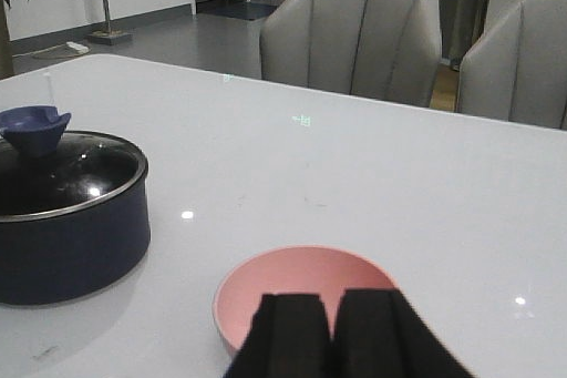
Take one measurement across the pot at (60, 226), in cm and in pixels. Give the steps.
Physical size ≈ 15.6 cm
Edges: (59, 115), (59, 300)
Size in pixels = 300 − 115 = 185 px
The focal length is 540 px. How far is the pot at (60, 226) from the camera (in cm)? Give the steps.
Distance = focal length × physical size / size in pixels = 540 × 15.6 / 185 = 45.5 cm
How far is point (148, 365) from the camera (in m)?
0.40
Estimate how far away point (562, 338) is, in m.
0.45
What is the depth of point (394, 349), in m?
0.10
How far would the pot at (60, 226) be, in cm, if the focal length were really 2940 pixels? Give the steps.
Distance = focal length × physical size / size in pixels = 2940 × 15.6 / 185 = 247.9 cm
